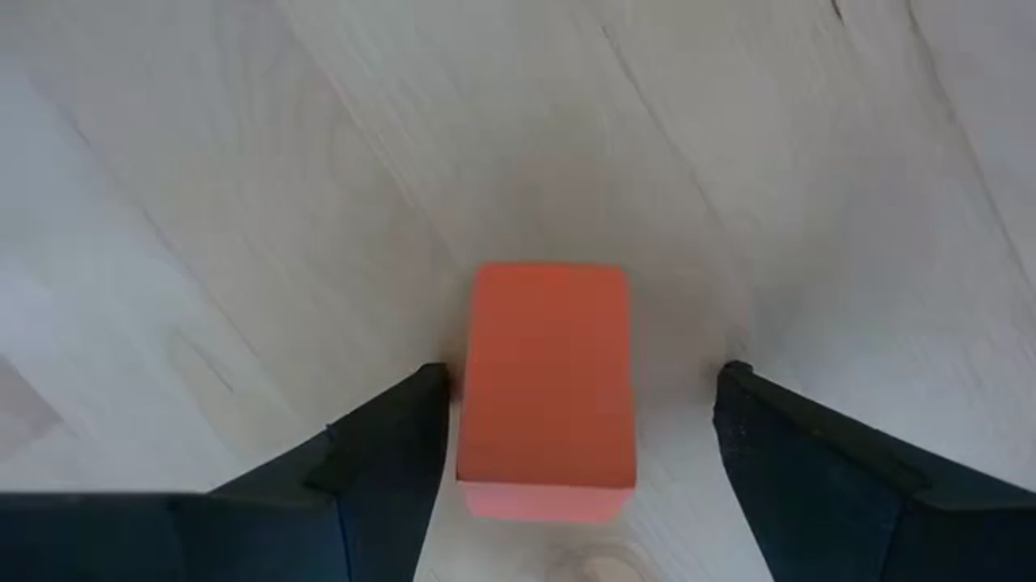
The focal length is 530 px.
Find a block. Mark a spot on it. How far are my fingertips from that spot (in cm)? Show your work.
Where the fingertips would meet: pixel (571, 386), depth ≈ 11.0 cm
Block: pixel (547, 450), depth ≈ 8.3 cm
Forward = object depth - fingertip depth = 8.3 - 11.0 = -2.7 cm
Right of the fingertips ≈ -0.6 cm
Down from the fingertips ≈ 0.6 cm
Total distance = √(forward² + right² + down²) = √((-2.7)² + (-0.6)² + 0.6²) = 2.8 cm
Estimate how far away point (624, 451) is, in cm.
8.3
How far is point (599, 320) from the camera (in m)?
0.09
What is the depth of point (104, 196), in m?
0.10
